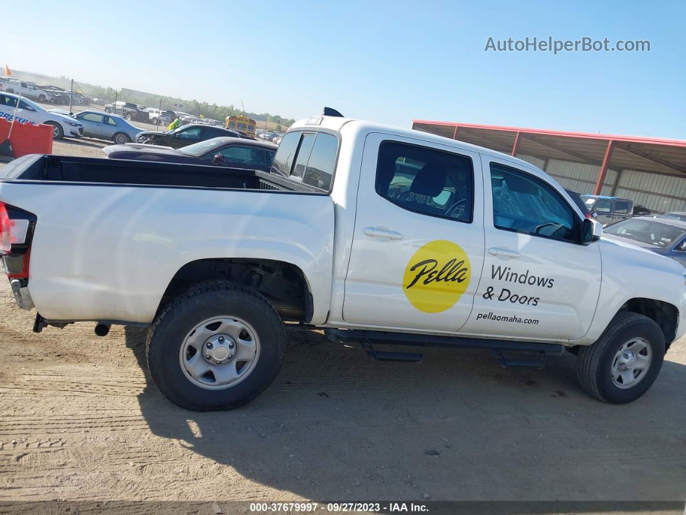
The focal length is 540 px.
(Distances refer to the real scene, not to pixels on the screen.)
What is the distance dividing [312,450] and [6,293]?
3.66 m

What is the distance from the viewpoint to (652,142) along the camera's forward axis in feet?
72.9

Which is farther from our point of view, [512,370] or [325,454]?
[512,370]

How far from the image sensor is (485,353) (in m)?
5.93

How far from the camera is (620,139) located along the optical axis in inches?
934

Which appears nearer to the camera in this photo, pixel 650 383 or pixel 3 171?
pixel 3 171

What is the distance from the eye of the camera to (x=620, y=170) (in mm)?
34438

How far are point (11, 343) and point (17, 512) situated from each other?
6.73 feet

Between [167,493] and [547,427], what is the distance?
2998mm

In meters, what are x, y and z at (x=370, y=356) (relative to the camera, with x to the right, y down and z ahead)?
(0.21, 0.74, 4.05)

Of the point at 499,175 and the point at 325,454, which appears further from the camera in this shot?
the point at 499,175

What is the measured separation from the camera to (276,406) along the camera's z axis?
3988 millimetres

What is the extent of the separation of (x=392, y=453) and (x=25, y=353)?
2.89m

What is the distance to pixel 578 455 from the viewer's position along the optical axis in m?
4.01

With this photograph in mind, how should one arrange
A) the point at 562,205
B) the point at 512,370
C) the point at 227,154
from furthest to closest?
the point at 227,154 → the point at 512,370 → the point at 562,205

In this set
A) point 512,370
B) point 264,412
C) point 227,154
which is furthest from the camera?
point 227,154

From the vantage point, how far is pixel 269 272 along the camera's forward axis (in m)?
4.03

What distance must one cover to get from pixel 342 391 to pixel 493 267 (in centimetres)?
157

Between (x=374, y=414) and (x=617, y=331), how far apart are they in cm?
238

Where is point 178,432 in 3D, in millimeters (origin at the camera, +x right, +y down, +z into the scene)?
(-1060, 1124, 3471)

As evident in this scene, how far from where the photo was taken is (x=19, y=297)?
10.7 ft

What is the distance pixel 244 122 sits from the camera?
41.3 meters

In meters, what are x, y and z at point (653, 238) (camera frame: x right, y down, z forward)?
(6.22, -0.38, 10.79)
